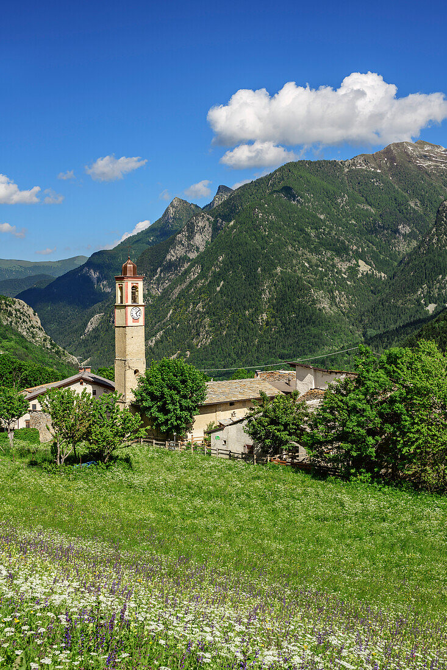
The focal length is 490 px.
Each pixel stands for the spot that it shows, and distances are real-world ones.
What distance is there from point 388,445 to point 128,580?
21.5 m

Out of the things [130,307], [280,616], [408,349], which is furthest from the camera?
[130,307]

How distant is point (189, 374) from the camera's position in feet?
133

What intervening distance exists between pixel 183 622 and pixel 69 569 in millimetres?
3659

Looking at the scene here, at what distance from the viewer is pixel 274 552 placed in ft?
51.5

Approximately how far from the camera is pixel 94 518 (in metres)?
18.0

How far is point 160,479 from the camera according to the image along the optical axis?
27203 mm

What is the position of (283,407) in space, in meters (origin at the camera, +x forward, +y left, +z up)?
(34.56, -4.23, -5.06)

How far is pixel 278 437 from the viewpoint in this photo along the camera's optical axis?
3438 centimetres

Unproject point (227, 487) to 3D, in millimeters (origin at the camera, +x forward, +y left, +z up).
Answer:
(25953, -193, -8039)

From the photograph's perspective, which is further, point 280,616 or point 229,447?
point 229,447

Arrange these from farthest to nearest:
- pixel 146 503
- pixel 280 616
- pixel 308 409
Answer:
pixel 308 409 → pixel 146 503 → pixel 280 616

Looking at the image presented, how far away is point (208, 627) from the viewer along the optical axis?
7.81m

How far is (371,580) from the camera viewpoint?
13.9 meters

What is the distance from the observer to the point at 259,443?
37.4 metres

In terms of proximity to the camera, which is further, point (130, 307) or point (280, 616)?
point (130, 307)

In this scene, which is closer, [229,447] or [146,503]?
[146,503]

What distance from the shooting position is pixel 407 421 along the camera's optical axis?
1031 inches

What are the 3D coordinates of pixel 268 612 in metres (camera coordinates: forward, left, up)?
(9.24, -0.85, -5.21)

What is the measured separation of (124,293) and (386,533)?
3163 centimetres

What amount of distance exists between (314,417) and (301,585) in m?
20.7

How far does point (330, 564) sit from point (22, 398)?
39.3m

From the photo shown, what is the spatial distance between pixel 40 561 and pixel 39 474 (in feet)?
60.8
